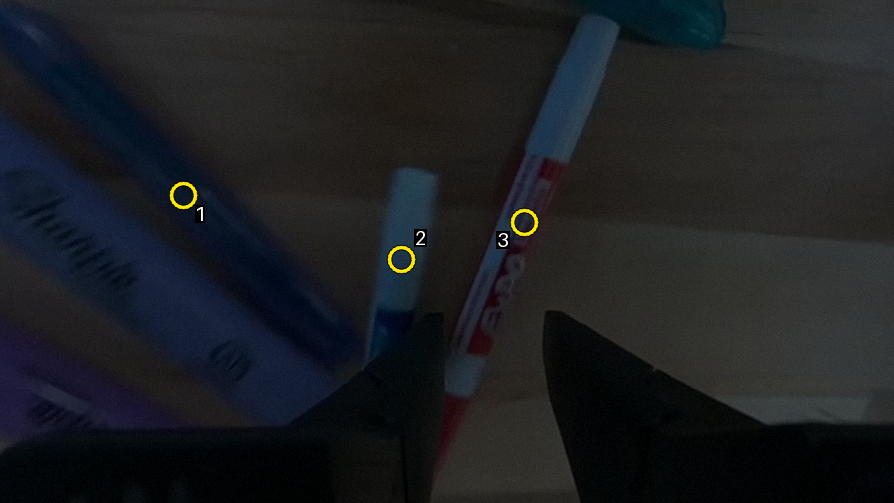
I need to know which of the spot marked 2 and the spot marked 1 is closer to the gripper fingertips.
The spot marked 2.
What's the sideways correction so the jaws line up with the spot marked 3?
0.6 centimetres right.
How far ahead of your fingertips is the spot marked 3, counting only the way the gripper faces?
0.7 centimetres.
